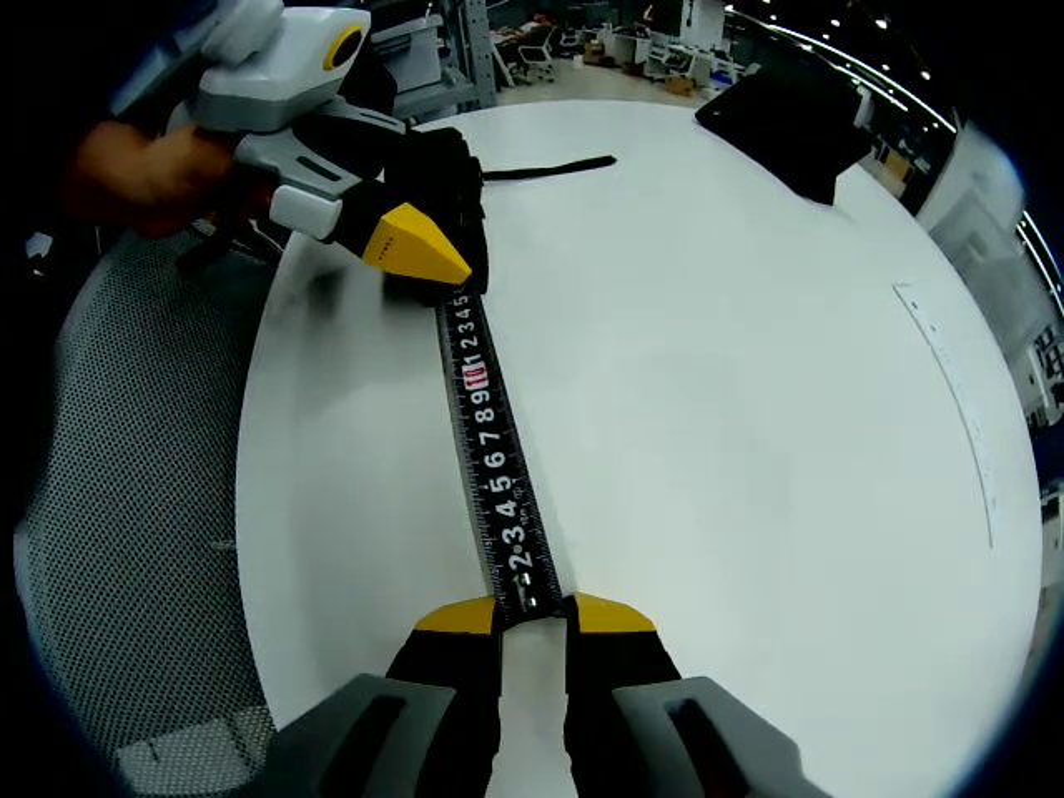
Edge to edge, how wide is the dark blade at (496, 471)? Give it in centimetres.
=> Roughly 2.2 centimetres.
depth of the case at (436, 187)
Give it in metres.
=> Roughly 0.151 metres.
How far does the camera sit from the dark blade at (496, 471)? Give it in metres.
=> Roughly 0.126 metres.
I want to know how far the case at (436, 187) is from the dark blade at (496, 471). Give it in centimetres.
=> Roughly 14.9 centimetres.
